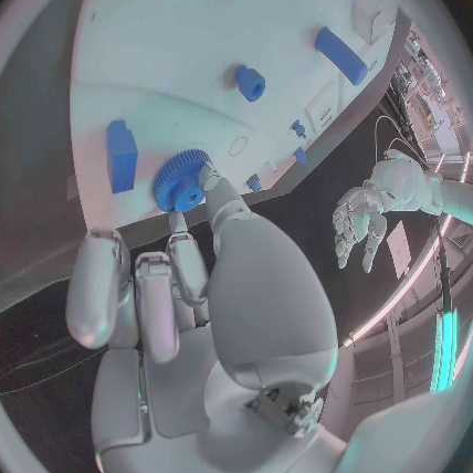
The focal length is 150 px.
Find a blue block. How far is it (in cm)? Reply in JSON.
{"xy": [122, 156], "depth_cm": 5.5}
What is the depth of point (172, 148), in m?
0.104
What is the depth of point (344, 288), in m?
0.767
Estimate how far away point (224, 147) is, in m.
0.142
